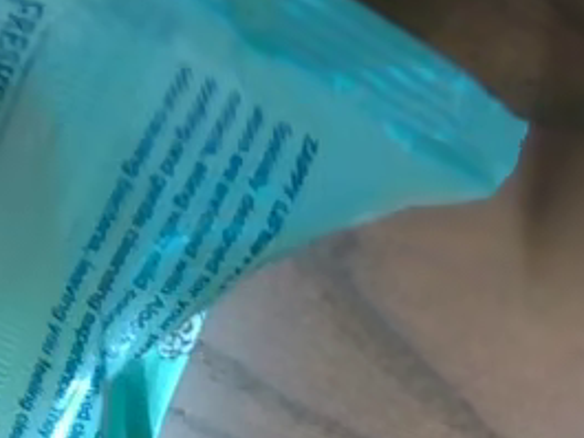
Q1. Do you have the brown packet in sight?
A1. no

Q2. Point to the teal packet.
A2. 89,243

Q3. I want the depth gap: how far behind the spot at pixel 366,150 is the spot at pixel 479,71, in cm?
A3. 3.6 cm

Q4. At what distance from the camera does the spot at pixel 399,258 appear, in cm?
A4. 12.8 cm

